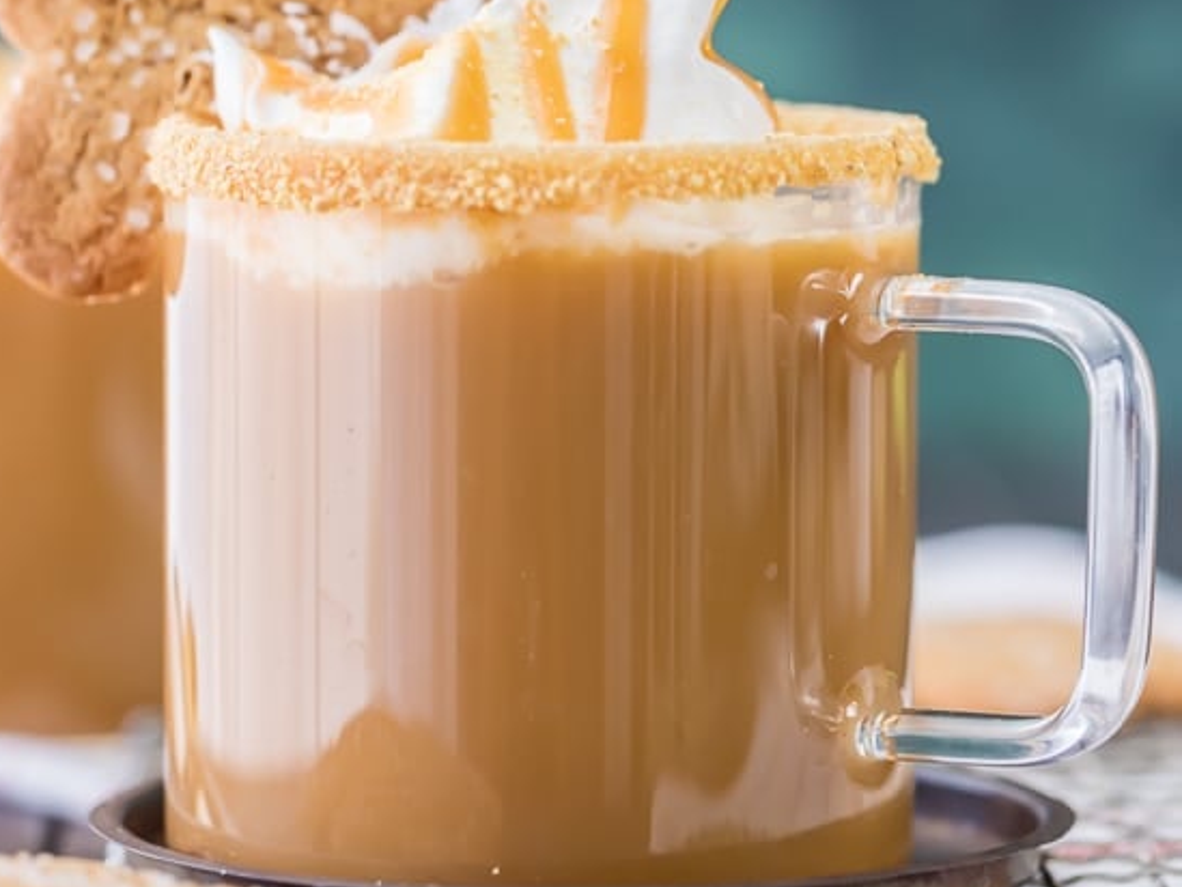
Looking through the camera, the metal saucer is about 20.9 inches away.
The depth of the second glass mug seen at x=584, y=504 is 20.6 inches.
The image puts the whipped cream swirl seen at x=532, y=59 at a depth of 21.2 inches.
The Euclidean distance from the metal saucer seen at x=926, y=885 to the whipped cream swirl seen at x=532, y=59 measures 4.1 inches.
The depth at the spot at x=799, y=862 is 21.1 inches.
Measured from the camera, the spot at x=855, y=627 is 21.3 inches away.
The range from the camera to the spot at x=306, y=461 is 21.1 inches.
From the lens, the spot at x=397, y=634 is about 20.8 inches away.
